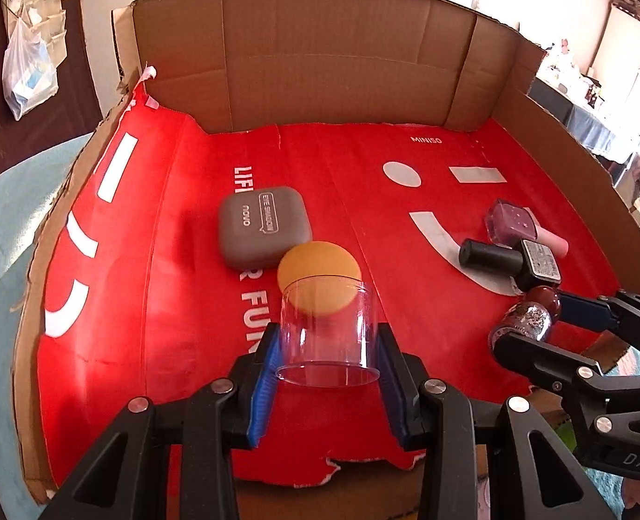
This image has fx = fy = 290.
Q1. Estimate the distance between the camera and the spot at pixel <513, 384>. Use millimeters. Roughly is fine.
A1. About 117mm

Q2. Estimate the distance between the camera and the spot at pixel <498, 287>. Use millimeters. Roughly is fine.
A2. About 155mm

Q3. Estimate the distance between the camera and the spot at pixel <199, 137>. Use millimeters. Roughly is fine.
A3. About 204mm

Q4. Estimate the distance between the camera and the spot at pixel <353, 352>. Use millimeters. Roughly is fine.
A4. About 93mm

